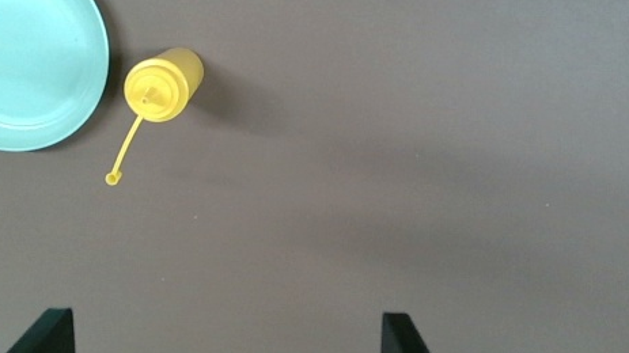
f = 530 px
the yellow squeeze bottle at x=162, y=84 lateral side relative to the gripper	left
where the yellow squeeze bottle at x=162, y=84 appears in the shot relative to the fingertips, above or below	above
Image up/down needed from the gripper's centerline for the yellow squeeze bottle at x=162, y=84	up
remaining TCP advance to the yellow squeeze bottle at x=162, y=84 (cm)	23.2
